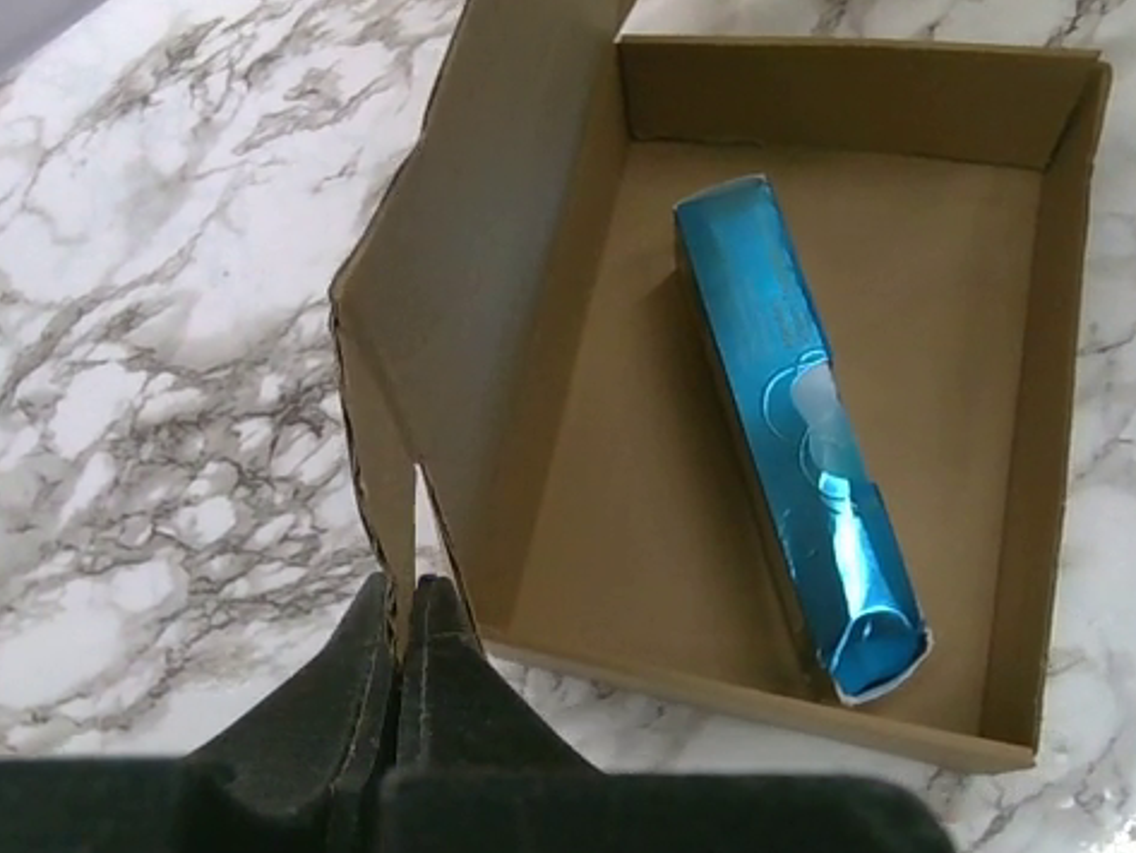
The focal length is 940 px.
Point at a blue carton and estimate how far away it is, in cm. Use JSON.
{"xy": [844, 585], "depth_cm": 31.3}
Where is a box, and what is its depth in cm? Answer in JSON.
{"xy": [560, 500], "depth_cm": 39.7}
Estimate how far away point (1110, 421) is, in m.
0.358
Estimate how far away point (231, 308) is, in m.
0.476
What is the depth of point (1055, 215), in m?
0.369
